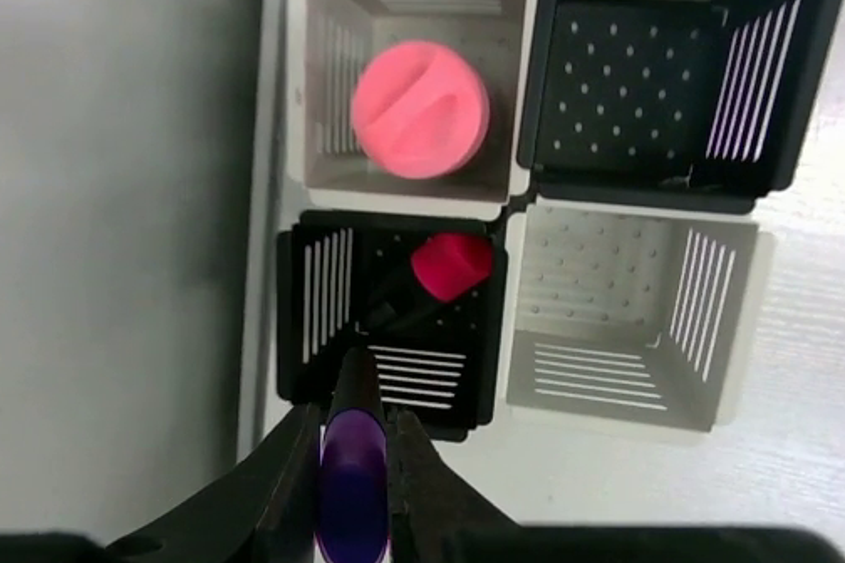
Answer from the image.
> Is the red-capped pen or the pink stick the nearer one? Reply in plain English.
Weighing the red-capped pen against the pink stick for camera distance, the nearer is the pink stick.
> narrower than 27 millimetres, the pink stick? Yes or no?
No.
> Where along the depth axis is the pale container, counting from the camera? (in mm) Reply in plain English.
In this image, the depth of the pale container is roughly 270 millimetres.
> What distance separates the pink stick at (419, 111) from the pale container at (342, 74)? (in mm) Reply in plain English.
The straight-line distance between the pink stick and the pale container is 88 millimetres.
